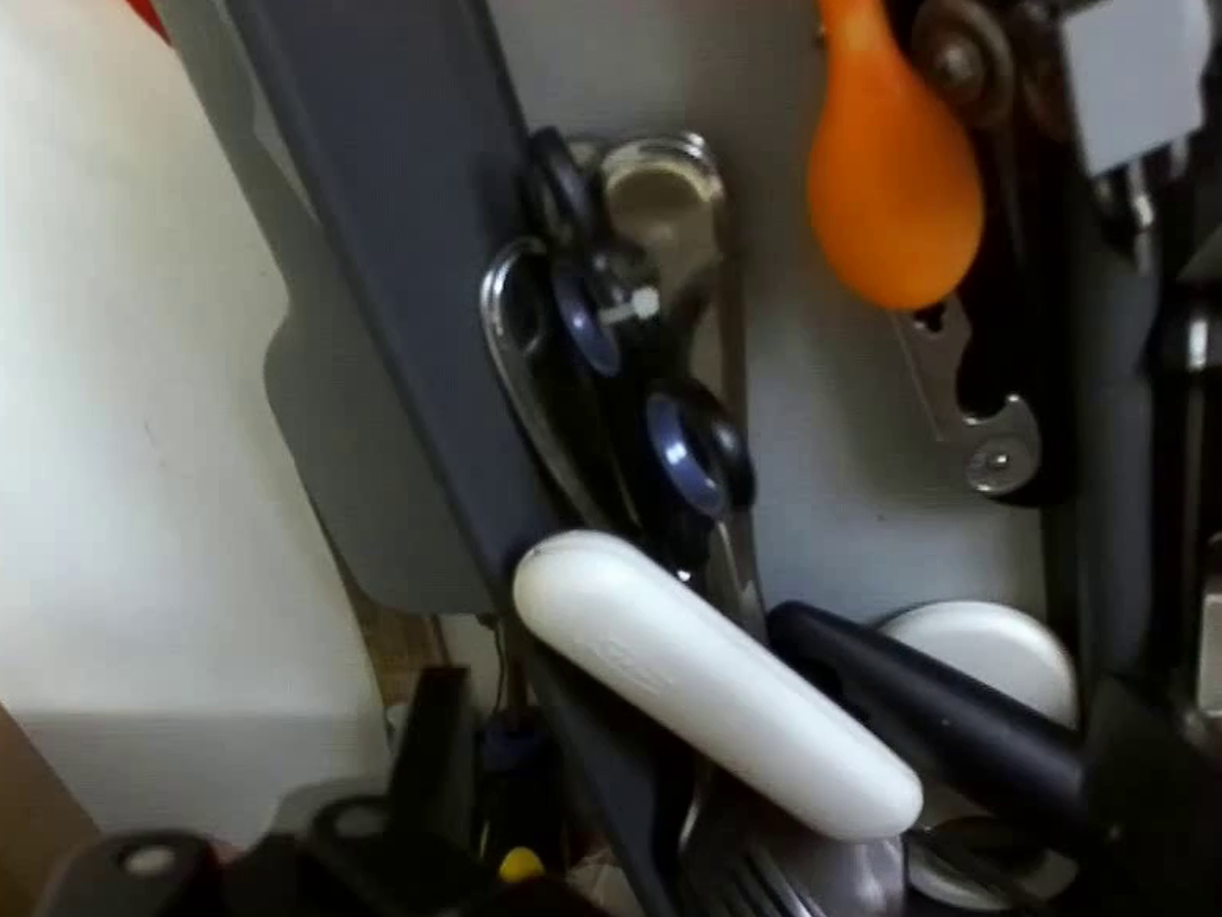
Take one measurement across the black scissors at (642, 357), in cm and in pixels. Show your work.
Physical span ≈ 7.9 cm
Opposite edges: (556, 130), (710, 537)
Apparent span = √((710 - 556)² + (537 - 130)²) = 435 px
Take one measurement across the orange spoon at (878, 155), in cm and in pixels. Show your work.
Physical span ≈ 2.3 cm
Opposite edges: (810, 155), (973, 155)
Apparent span = 973 - 810 = 163 px
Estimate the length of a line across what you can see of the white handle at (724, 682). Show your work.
Physical span ≈ 2.5 cm
Opposite edges: (684, 738), (754, 641)
Apparent span = √((754 - 684)² + (738 - 641)²) = 120 px
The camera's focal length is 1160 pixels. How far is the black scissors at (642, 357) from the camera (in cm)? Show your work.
Distance = focal length · physical span / apparent span = 1160 · 7.9 / 435 = 21.1 cm
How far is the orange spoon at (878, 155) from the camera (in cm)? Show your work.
Distance = focal length · physical span / apparent span = 1160 · 2.3 / 163 = 16.4 cm
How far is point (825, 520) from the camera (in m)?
0.247
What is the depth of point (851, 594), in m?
0.258
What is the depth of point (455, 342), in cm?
21.0
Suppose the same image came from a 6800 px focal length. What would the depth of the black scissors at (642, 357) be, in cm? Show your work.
Distance = focal length · physical span / apparent span = 6800 · 7.9 / 435 = 123.5 cm
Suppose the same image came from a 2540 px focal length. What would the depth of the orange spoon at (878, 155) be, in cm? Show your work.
Distance = focal length · physical span / apparent span = 2540 · 2.3 / 163 = 35.8 cm
